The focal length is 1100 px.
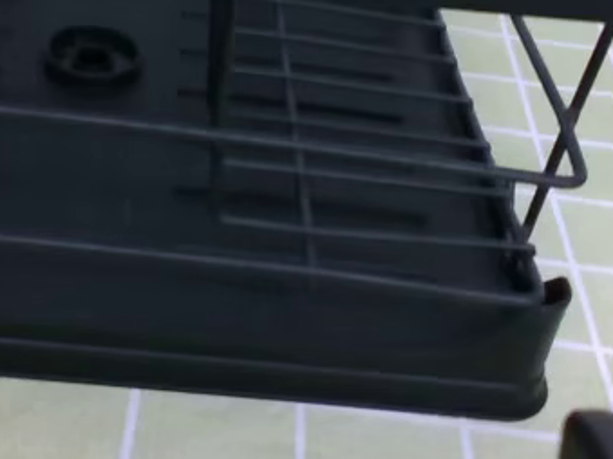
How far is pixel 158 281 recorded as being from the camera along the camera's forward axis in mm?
307

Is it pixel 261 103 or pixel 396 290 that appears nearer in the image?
pixel 396 290

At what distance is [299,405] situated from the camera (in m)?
0.329

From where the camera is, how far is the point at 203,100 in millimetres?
423

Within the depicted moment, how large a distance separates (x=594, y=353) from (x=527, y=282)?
2.49 inches

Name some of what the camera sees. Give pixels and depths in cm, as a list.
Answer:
- shelf (82, 152): 37.8 cm

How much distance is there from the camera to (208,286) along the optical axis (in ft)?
1.012

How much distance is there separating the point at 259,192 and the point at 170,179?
0.031 metres

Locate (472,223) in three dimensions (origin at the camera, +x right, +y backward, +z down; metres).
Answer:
(0.052, -0.357, -0.002)

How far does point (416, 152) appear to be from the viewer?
40.5 centimetres

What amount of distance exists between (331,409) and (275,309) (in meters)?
0.038

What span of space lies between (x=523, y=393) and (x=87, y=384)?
0.423 feet

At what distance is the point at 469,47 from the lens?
0.512 metres

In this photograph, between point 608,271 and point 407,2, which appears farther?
point 608,271

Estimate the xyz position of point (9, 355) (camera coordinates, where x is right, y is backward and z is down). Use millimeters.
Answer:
(-85, -312, 36)

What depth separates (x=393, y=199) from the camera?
14.55 inches

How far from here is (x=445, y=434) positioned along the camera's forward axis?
333 millimetres
